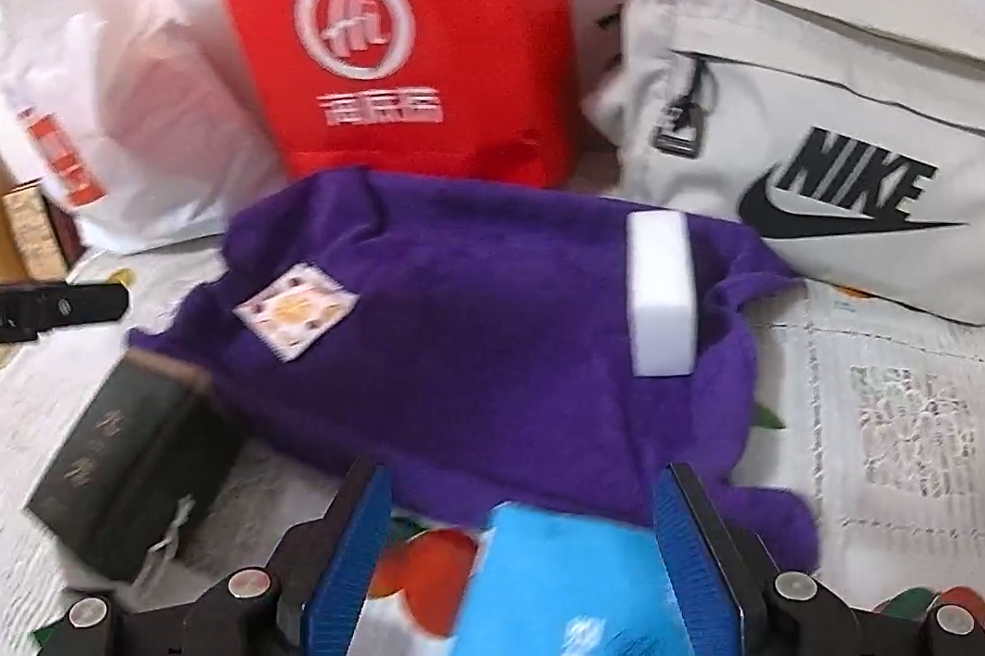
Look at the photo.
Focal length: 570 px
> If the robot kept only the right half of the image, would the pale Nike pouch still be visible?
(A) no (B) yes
(B)
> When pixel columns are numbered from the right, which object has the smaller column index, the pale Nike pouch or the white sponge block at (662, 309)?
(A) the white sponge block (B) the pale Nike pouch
(B)
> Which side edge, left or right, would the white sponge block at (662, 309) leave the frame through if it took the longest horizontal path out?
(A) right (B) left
(B)
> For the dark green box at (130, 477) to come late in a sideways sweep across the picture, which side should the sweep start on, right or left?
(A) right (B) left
(A)
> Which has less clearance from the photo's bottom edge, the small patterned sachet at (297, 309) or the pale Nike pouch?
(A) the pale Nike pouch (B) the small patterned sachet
(B)
